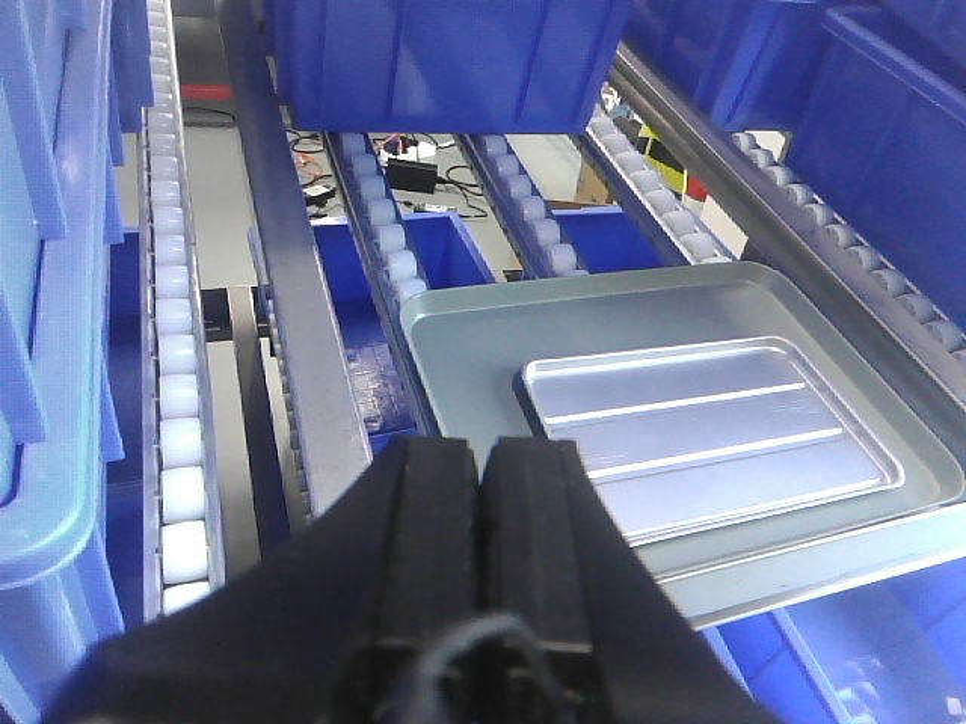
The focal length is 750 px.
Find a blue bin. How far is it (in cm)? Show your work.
Position in the image: (458, 67)
Edges: (278, 66), (607, 66)
Size in the image = 607 − 278 = 329 px
True size ≈ 29.9 cm
Distance = focal length × true size ÷ size in the image = 750 × 29.9 ÷ 329 = 68.2 cm
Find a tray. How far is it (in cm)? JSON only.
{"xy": [716, 433], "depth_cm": 48.5}
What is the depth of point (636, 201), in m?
0.759
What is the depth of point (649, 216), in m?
0.735
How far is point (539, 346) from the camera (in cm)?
52.4
